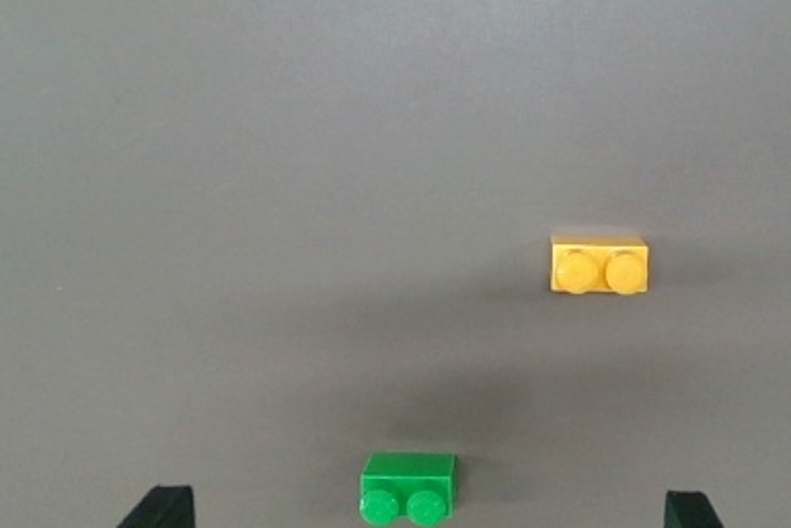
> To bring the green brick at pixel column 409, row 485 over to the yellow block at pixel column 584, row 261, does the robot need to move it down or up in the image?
Up.
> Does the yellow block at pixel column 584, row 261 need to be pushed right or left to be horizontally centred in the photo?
Left.
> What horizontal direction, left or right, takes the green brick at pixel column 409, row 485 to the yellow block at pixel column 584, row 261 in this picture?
Right.
